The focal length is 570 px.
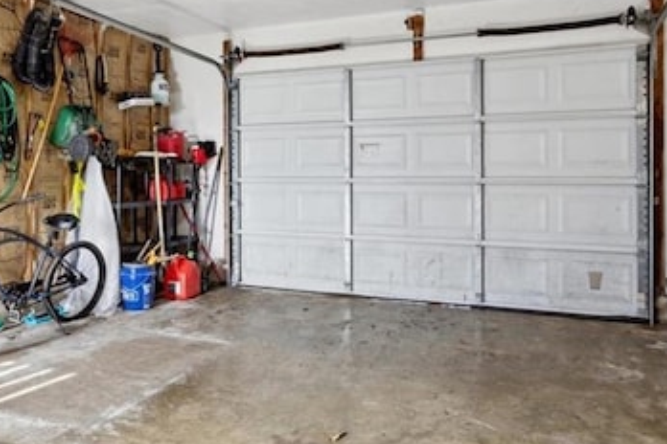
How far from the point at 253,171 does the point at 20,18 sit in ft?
8.59

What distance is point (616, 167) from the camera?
16.1ft

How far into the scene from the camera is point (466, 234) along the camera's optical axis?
533 cm

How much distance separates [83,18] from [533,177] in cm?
435

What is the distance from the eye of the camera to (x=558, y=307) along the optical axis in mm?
5134

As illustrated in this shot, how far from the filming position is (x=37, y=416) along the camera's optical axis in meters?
2.77

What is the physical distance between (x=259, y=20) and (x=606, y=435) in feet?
14.8

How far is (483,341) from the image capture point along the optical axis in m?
4.28

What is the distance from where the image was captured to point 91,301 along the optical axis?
465cm

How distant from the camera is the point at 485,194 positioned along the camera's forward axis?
17.3 ft

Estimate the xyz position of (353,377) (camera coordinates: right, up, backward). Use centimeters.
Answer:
(10, -91, -348)

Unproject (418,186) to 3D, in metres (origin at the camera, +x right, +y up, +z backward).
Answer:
(0.78, 0.35, -5.45)

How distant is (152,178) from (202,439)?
12.1 ft

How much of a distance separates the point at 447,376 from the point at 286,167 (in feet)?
9.73

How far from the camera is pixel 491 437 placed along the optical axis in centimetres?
275

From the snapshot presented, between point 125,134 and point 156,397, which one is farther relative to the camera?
point 125,134

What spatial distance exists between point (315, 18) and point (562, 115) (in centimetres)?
246

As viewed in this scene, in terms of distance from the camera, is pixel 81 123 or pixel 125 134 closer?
pixel 81 123

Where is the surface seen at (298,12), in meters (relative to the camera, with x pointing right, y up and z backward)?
(-0.35, 2.03, -5.31)

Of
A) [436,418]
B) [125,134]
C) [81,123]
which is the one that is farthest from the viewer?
[125,134]

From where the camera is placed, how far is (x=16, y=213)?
4374 millimetres

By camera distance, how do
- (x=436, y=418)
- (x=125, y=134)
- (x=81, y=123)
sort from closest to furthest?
(x=436, y=418), (x=81, y=123), (x=125, y=134)
